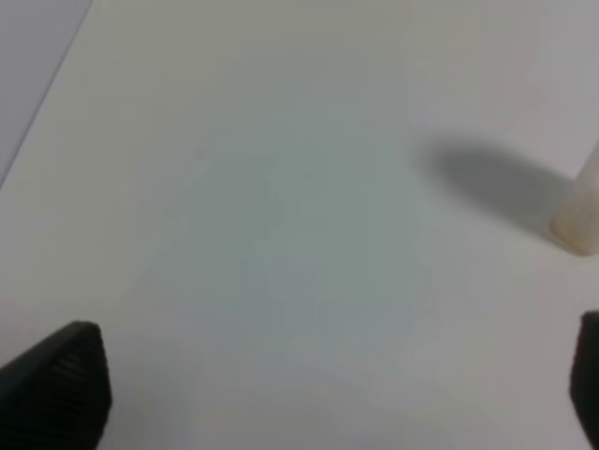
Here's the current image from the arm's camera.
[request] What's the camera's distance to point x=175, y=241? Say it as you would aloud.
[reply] forty-three centimetres
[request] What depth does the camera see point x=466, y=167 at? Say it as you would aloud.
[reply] forty-seven centimetres
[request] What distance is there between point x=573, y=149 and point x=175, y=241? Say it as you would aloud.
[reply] thirty-three centimetres
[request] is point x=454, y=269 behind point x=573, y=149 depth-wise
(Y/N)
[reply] N
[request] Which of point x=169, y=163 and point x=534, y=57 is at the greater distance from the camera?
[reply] point x=534, y=57
